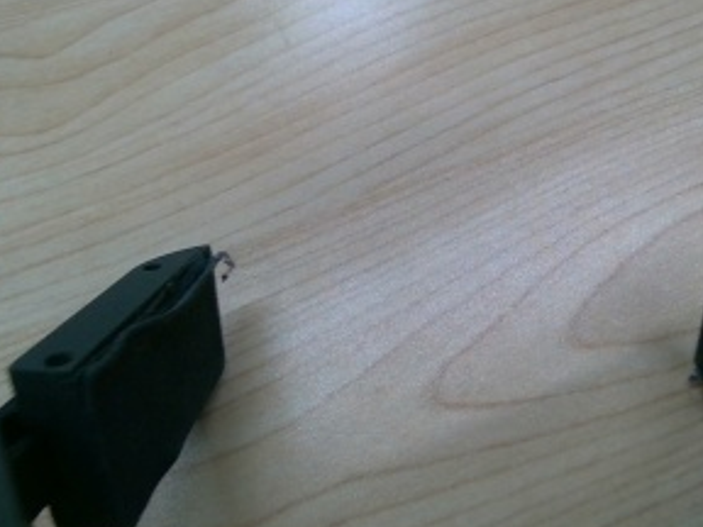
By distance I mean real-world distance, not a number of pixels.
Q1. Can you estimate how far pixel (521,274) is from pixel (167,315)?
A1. 2.6 inches

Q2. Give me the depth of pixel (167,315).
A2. 2.9 inches

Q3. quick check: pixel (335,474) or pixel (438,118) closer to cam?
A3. Pixel (335,474)

